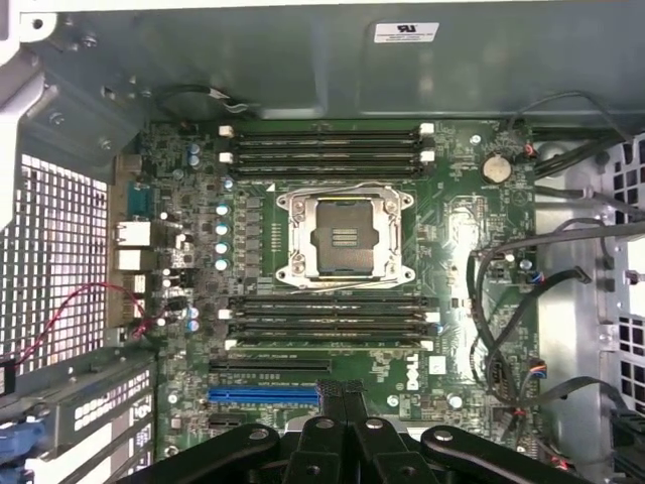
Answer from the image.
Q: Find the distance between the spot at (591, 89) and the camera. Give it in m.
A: About 0.256 meters.
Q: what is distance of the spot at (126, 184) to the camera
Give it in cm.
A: About 29.2 centimeters.
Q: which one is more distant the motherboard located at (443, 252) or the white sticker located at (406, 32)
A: The motherboard.
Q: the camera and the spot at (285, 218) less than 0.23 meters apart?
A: No.
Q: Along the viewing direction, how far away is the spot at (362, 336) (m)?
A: About 0.295 meters.
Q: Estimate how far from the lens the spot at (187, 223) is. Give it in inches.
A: About 12.1 inches.
